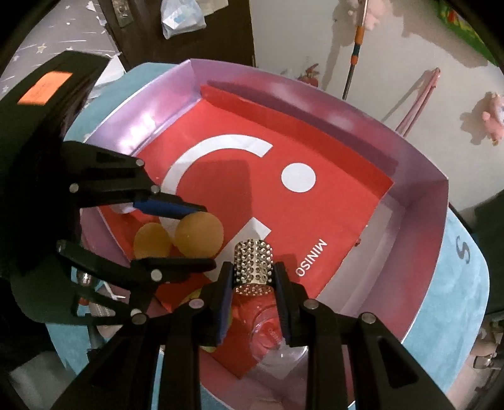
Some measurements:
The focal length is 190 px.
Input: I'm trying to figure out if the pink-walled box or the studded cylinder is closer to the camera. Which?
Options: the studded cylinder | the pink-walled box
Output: the studded cylinder
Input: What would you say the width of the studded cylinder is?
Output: 0.023 metres.
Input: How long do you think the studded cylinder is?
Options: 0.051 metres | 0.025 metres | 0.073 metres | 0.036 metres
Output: 0.036 metres
